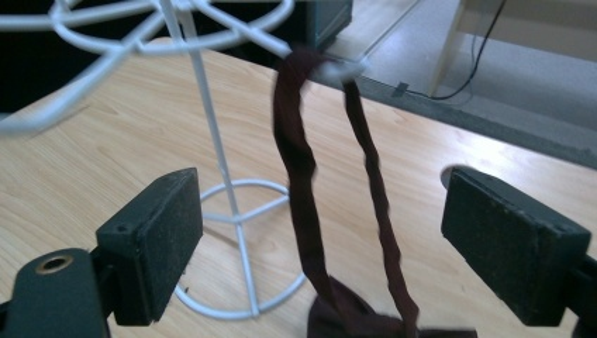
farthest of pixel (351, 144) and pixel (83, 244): pixel (351, 144)
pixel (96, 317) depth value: 5 cm
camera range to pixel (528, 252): 6 cm
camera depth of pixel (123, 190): 32 cm
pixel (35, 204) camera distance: 31 cm
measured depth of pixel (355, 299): 24 cm
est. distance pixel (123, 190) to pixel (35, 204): 9 cm
